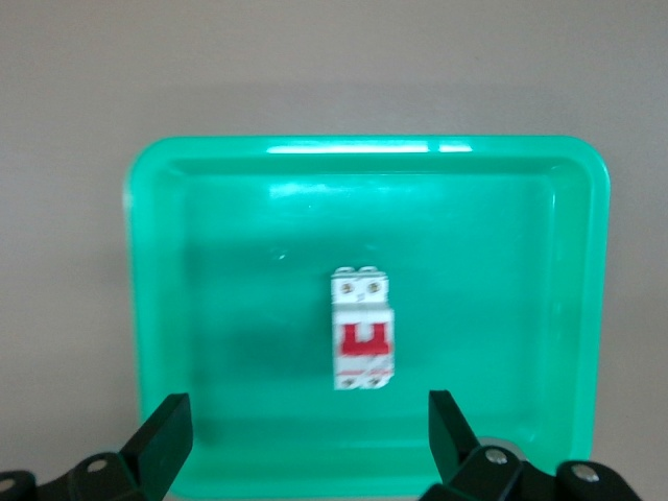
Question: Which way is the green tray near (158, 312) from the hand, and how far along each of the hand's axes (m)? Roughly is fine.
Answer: left by 0.12 m, up by 0.00 m, forward by 0.13 m

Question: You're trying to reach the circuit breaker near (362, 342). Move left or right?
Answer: right

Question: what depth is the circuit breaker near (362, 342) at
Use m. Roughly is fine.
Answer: about 0.25 m

